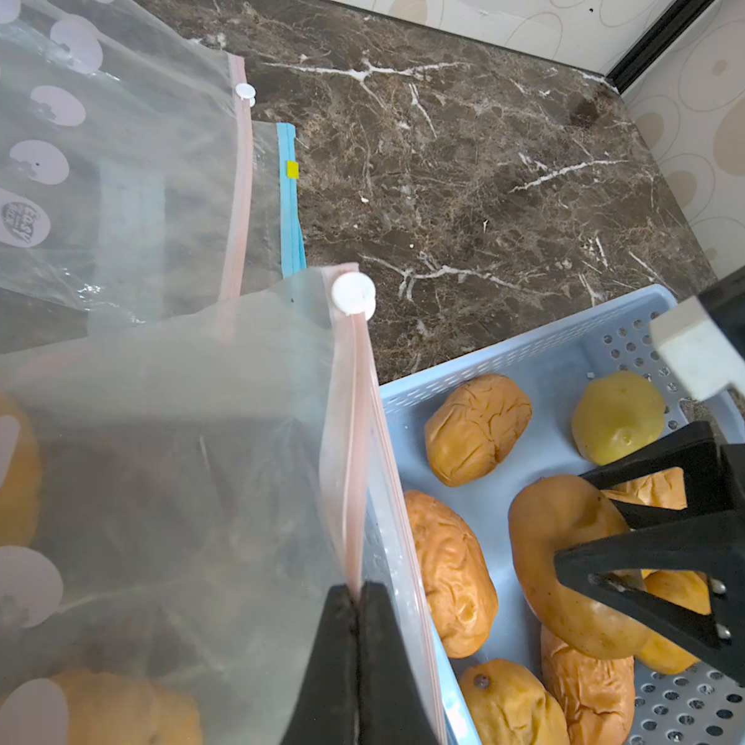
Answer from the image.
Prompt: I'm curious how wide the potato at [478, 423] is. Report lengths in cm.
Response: 5.2 centimeters

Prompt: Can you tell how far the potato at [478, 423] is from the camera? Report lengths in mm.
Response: 274 millimeters

